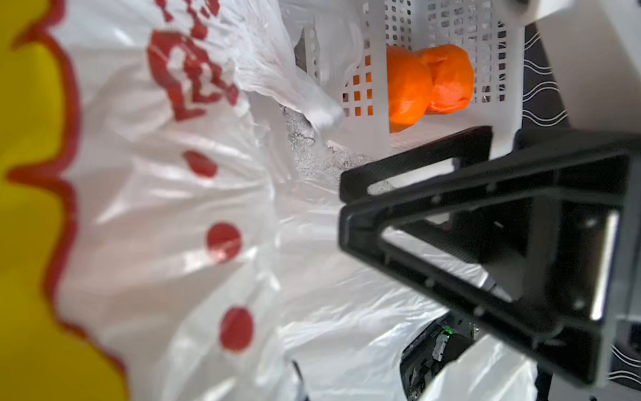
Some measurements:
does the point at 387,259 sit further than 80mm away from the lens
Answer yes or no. yes
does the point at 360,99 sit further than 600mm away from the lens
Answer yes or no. no
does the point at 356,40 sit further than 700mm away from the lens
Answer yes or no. no
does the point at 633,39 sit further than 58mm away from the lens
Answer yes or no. yes
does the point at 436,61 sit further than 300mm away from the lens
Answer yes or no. yes
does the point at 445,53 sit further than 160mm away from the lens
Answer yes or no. yes
